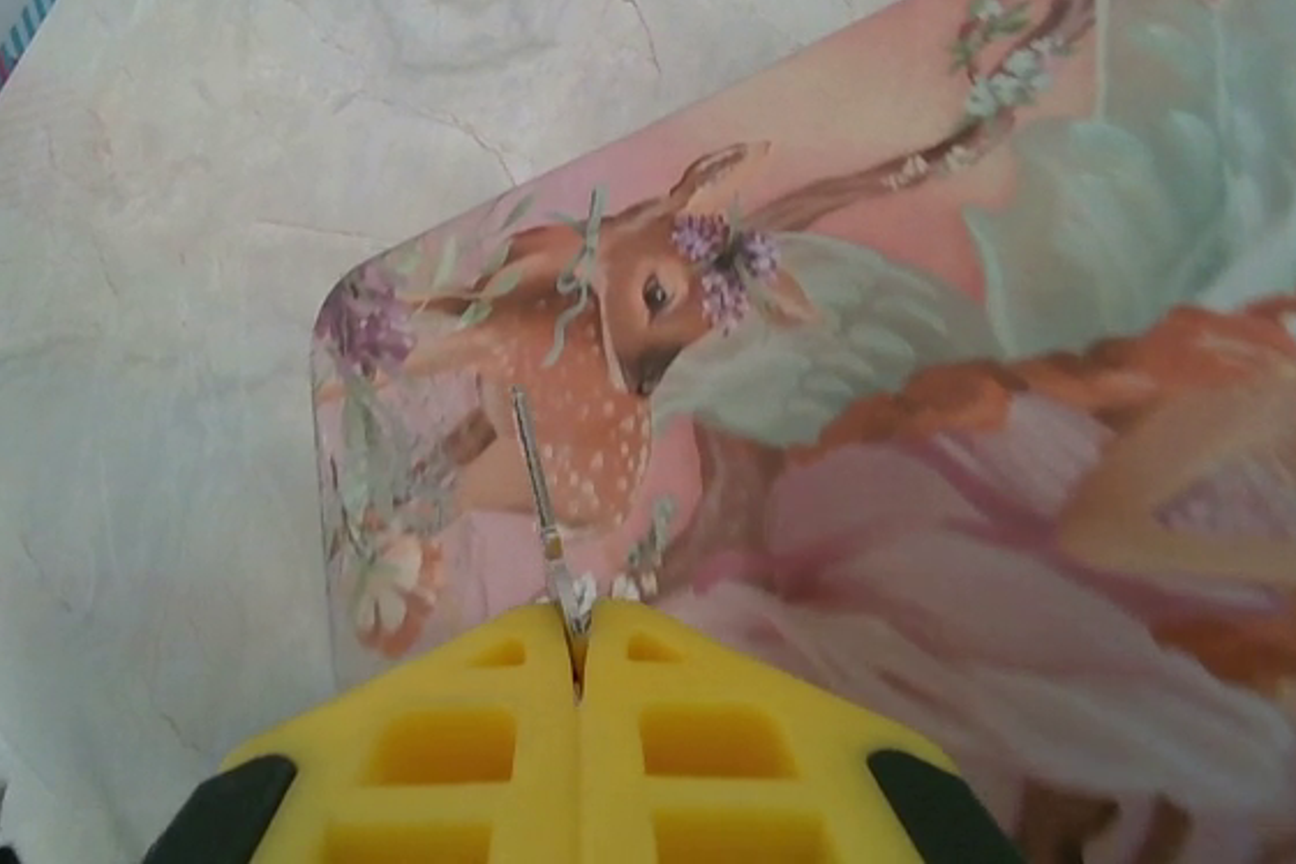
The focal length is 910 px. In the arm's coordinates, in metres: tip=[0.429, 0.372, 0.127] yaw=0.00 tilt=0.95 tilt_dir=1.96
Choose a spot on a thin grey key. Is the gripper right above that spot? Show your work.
Thin grey key: pixel (539, 495)
Where the gripper would land: (672, 660)
Error right in the picture ≈ -0.015 m
Error up in the picture ≈ 0.021 m
Picture right, in the arm's axes = (cos(yaw), sin(yaw)) = (cos(0.00), sin(0.00)) = (1.000, 0.000)
Picture up, in the arm's axes = (-sin(yaw), cos(yaw)) = (0.000, 1.000)
Move = error right × picture right + error up × picture up = -0.015 × (1.000, 0.000) + 0.021 × (0.000, 1.000) = (-0.015, 0.021) m
Target = tip + move = (0.429, 0.372) + (-0.015, 0.021) = (0.414, 0.393) m
Distance to move = √((-0.015)² + 0.021²) = 0.026 m
Lined up (within 0.02 m)? 0.026 ≥ 0.02, so no
